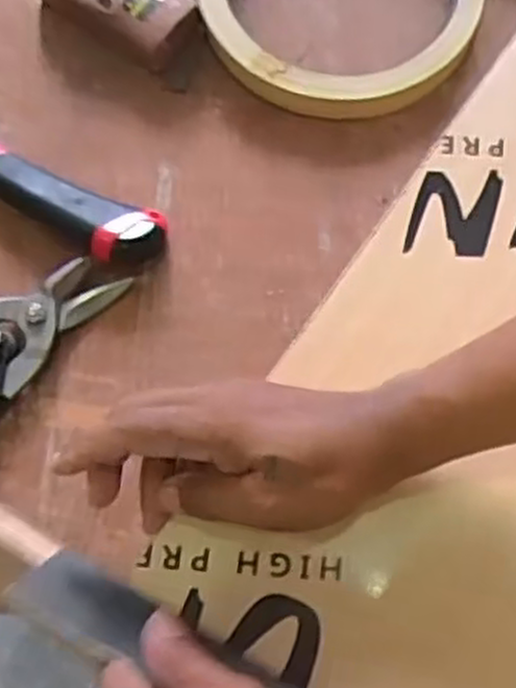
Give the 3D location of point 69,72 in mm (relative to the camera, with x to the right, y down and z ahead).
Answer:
(-120, -174, 565)

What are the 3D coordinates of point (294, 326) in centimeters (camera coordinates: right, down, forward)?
(2.3, -1.0, 50.2)

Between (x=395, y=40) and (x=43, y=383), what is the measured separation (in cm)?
31.3

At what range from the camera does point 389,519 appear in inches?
16.61

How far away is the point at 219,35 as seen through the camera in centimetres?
53.5

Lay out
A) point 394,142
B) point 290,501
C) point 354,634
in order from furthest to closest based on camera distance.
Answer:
point 394,142 > point 354,634 > point 290,501

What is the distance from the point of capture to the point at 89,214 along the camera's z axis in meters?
0.504

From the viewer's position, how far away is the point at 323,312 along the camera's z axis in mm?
469

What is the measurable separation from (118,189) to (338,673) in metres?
0.322

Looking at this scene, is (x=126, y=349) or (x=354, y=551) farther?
(x=126, y=349)

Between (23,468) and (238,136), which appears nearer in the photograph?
(23,468)

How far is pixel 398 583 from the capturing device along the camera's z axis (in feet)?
1.354

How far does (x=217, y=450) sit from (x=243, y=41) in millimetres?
285

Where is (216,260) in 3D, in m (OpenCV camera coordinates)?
(-0.025, -0.051, 0.520)

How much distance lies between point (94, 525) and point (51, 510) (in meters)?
0.026

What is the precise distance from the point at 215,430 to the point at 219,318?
0.146 meters

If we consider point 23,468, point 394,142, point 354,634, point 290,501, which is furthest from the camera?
point 394,142

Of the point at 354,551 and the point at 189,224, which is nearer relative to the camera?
the point at 354,551

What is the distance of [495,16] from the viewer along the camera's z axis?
0.551 m

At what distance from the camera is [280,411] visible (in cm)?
38.2

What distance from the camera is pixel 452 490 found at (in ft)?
1.387

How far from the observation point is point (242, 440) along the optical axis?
0.368 m

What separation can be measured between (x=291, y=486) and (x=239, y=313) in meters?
0.166
